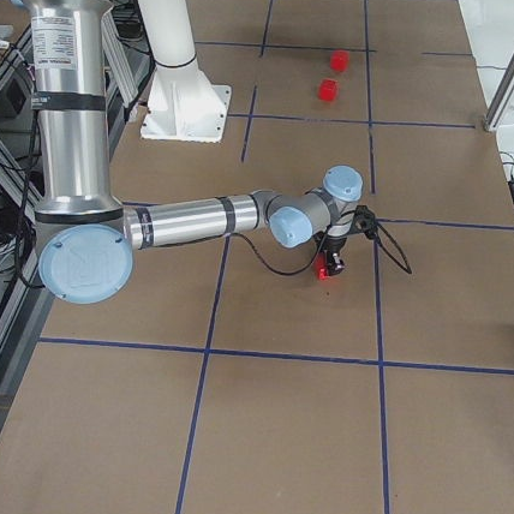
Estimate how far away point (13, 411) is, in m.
0.949
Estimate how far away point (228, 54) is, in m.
1.679
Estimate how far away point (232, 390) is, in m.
0.973
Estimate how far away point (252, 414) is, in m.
0.940
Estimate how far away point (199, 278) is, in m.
1.131
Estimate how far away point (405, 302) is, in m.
1.093
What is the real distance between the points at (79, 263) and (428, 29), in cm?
168.1
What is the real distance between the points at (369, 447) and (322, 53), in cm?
135.9
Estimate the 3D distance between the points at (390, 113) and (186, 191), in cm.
72.6
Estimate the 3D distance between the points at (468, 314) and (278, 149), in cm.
73.0
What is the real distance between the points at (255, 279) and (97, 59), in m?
0.668
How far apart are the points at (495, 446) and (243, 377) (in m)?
0.544
